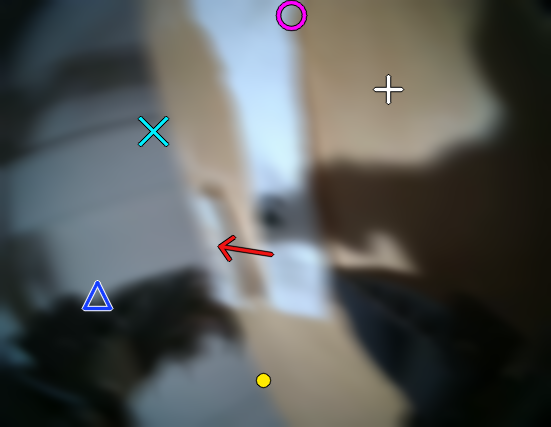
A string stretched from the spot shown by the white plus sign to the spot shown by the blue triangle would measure 194.2 cm.
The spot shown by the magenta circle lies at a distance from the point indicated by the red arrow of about 21.7 cm.
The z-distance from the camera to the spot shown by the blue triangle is 133.4 cm.
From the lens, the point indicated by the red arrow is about 24.1 cm away.
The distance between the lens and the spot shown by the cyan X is 146.1 cm.
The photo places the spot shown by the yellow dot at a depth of 44.4 cm.
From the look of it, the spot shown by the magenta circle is 7.8 cm from the camera.
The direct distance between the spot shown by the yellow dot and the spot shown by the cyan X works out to 166.1 cm.
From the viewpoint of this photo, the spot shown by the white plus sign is 6.3 cm away.
